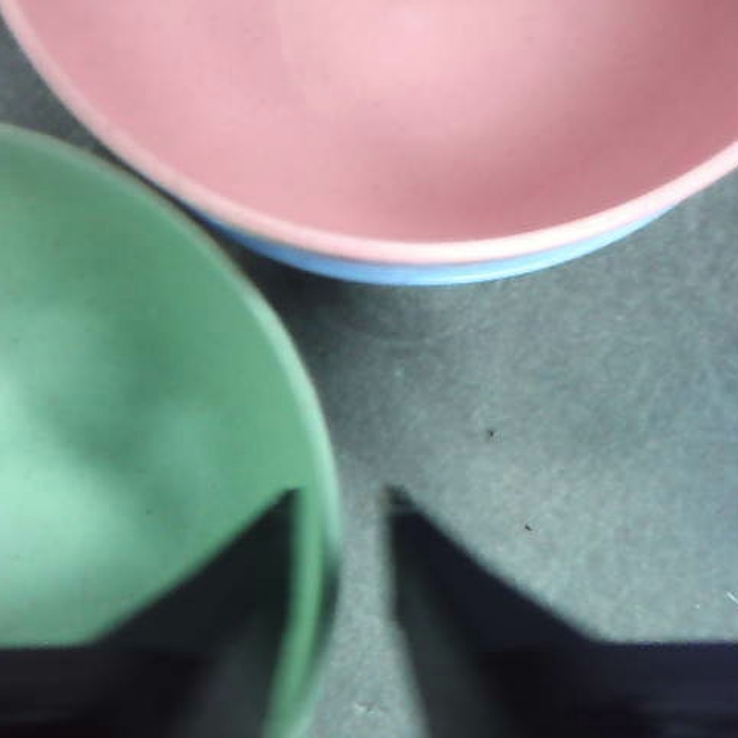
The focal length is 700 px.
the red bowl at <423, 109> in-plane gripper correction: 2.1 centimeters right, 7.1 centimeters up
fingertip plane to the green bowl at <40, 415>: 7.5 centimeters
the green bowl at <40, 415> left/right of gripper: Left
